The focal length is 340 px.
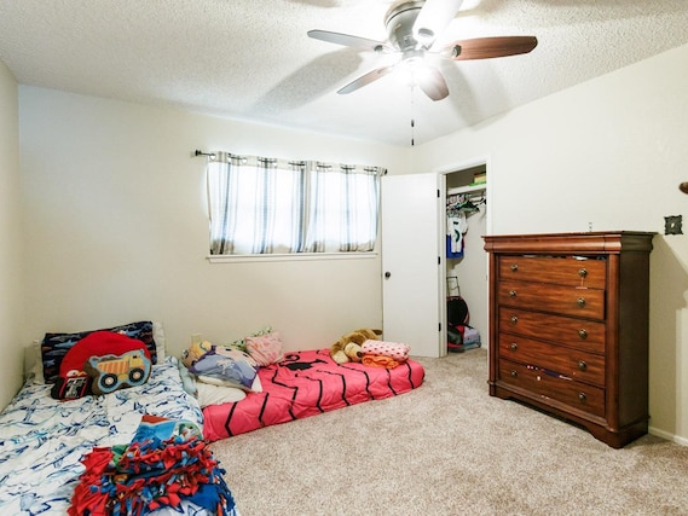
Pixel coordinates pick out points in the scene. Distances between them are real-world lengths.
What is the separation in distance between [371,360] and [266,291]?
1.22 meters

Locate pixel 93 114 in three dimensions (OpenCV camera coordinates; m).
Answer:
(-1.99, -1.14, 2.68)

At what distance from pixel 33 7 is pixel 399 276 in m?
3.50

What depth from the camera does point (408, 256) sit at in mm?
3956

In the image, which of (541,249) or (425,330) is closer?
(541,249)

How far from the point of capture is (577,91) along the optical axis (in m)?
2.68

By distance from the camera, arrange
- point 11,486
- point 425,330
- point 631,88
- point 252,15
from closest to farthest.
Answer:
point 11,486
point 252,15
point 631,88
point 425,330

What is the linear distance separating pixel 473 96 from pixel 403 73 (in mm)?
1137

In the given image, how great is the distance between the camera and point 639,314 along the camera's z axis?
2.29 m

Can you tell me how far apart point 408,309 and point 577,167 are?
2.08m

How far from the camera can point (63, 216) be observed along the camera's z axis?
8.54 feet

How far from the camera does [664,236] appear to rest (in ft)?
7.51

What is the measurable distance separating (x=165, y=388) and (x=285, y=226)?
1839 millimetres

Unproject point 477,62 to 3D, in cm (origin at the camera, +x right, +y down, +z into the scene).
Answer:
(88, -130, 232)

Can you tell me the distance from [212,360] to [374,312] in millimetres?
1990

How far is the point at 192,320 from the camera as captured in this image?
121 inches

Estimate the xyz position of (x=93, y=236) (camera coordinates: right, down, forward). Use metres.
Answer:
(-2.01, -0.17, 2.70)

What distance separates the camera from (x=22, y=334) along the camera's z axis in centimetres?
244

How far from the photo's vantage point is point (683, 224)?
86.6 inches

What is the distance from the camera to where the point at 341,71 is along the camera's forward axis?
93.8 inches

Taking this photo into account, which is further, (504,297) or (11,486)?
(504,297)

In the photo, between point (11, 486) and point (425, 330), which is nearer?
point (11, 486)

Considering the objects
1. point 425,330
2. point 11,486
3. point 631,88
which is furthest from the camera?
point 425,330
